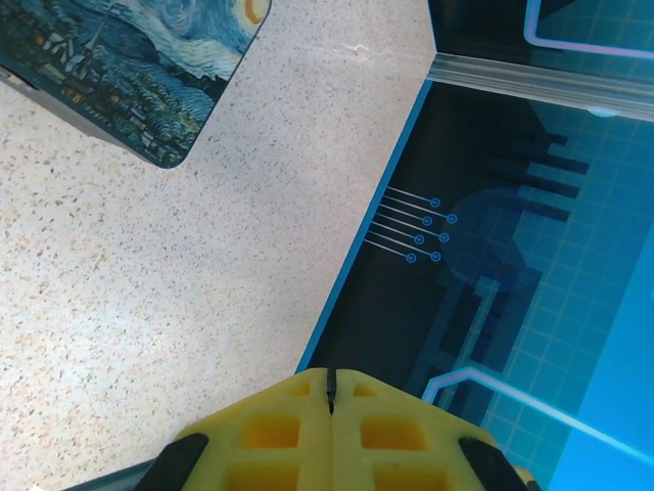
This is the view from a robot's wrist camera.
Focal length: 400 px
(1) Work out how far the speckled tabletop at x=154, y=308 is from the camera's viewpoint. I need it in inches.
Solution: Roughly 13.7 in from the viewpoint.
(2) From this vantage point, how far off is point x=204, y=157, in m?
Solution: That's 0.339 m.
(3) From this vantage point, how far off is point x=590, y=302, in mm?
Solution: It's about 601 mm away.
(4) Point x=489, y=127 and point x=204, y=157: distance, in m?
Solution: About 0.570 m apart.
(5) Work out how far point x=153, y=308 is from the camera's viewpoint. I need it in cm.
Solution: Looks like 34.8 cm.
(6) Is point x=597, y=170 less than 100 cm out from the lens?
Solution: Yes.
